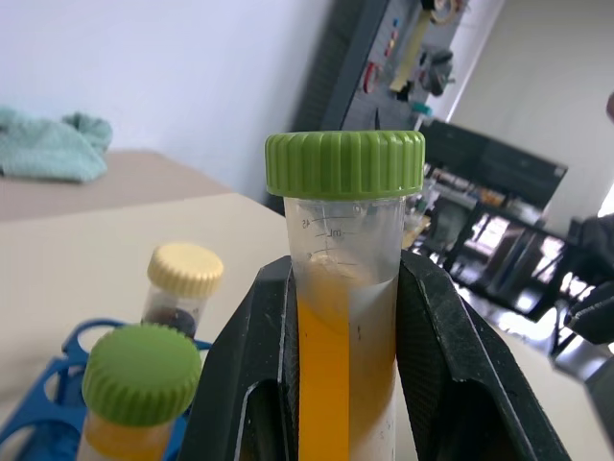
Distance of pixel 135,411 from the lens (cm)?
Around 10.7 centimetres

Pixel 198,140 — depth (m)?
Around 0.856 metres

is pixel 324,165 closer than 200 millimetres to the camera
Yes

